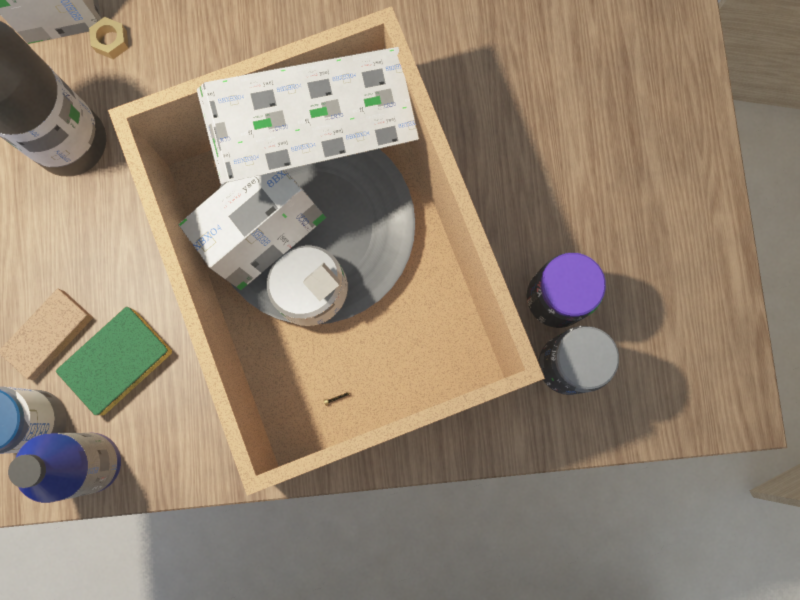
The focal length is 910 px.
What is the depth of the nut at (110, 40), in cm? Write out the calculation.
Real size ≈ 4.5 cm
Edge pixels: (97, 22), (120, 54)
Size in the image = √((120 - 97)² + (54 - 22)²) = 39 px
Depth = focal length · real size / size in the image = 910 · 4.5 / 39 = 105.0 cm
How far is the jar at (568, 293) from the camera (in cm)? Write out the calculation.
Real size ≈ 6.9 cm
Edge pixels: (542, 267), (590, 314)
Size in the image = √((590 - 542)² + (314 - 267)²) = 67 px
Depth = focal length · real size / size in the image = 910 · 6.9 / 67 = 93.7 cm
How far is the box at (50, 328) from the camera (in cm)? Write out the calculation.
Real size ≈ 9.8 cm
Edge pixels: (14, 367), (75, 302)
Size in the image = √((75 - 14)² + (367 - 302)²) = 89 px
Depth = focal length · real size / size in the image = 910 · 9.8 / 89 = 100.2 cm
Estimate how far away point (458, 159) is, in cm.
106.4
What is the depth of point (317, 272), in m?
0.944
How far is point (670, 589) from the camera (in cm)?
165.9
